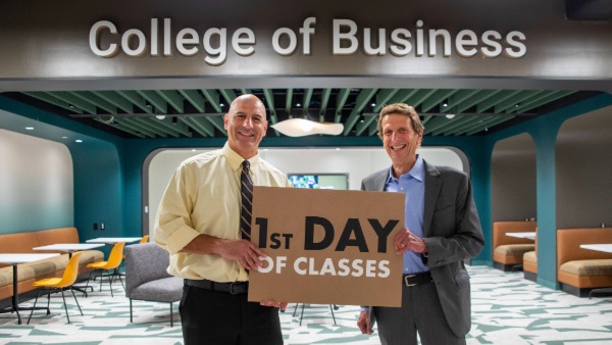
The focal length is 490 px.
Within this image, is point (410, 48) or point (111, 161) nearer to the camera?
point (410, 48)

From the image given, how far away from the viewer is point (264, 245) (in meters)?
1.77

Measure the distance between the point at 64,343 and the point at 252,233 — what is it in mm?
4567

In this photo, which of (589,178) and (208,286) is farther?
(589,178)

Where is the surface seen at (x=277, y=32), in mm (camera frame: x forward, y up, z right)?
(4000, 1144, -229)

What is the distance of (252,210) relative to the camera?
1.76m

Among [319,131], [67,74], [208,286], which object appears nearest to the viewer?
[208,286]

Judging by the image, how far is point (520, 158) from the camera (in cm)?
1132

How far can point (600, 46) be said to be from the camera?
13.5ft

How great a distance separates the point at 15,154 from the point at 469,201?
31.7ft

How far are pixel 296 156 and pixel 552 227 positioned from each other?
7.78 metres

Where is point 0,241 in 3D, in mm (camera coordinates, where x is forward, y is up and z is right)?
(8289, -1164, -5164)

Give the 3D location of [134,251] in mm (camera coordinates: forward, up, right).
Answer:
(5875, -947, -2059)

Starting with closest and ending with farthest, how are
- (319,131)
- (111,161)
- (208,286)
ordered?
(208,286) < (319,131) < (111,161)

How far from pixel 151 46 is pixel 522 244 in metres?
9.59

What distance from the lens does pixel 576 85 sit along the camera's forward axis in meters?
4.34

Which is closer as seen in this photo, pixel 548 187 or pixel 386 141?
pixel 386 141

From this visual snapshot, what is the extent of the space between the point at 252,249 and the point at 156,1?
9.63 ft

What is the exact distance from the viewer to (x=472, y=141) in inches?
466

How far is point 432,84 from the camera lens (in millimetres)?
4344

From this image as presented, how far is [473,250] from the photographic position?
1963 mm

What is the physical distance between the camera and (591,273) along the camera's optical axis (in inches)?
300

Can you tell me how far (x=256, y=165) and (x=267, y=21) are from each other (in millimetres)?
2313
